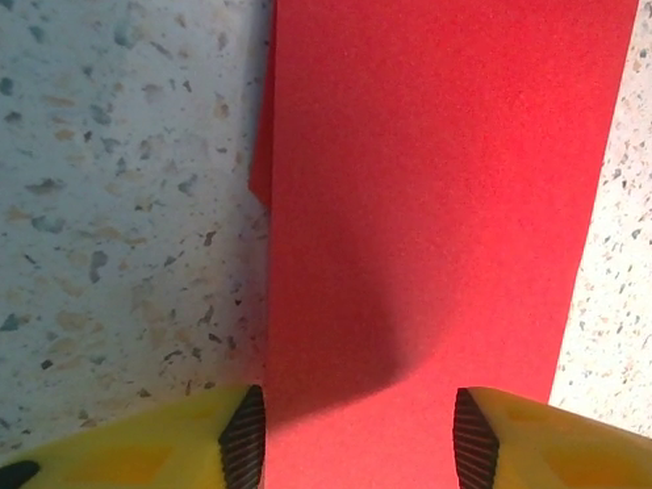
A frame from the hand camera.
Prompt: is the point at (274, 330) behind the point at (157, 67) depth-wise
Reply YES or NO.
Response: YES

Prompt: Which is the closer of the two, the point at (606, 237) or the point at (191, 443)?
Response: point at (191, 443)

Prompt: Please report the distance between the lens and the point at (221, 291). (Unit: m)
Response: 0.091

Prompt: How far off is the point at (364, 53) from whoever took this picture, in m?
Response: 0.088

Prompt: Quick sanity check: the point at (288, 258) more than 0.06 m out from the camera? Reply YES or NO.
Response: YES

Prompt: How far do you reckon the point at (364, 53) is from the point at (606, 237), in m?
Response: 0.099

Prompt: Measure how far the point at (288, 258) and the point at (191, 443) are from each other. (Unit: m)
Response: 0.036

